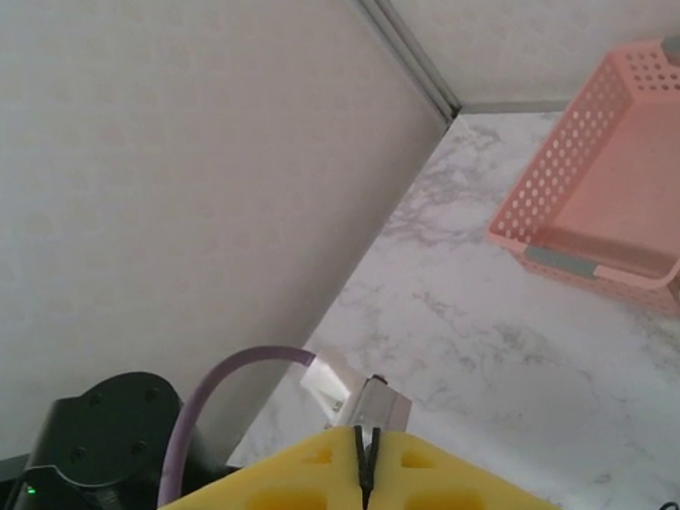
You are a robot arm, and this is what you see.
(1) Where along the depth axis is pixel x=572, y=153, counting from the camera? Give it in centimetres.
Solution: Approximately 63.6 cm.
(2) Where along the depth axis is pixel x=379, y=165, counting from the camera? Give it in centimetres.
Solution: Approximately 92.2 cm.
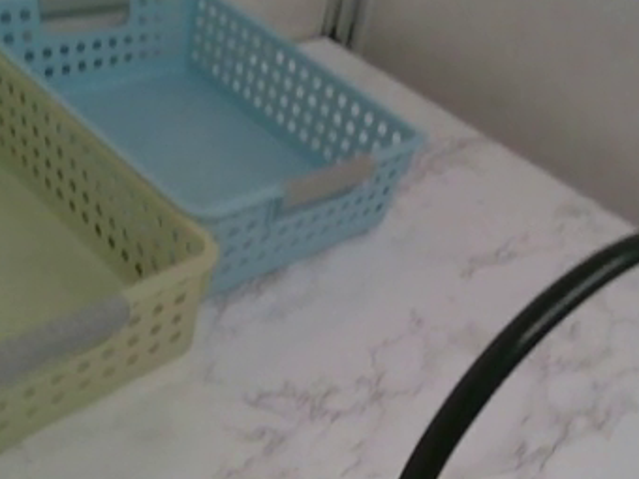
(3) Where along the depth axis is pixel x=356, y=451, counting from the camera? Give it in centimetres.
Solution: Approximately 40.8 cm.
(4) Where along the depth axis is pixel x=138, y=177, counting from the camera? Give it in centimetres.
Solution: Approximately 43.2 cm.
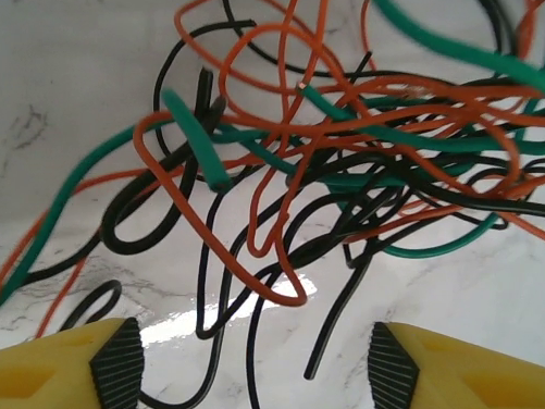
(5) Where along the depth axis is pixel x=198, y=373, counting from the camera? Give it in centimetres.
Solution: Approximately 15.7 cm.
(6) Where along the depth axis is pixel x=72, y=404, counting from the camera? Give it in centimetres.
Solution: Approximately 6.0 cm.
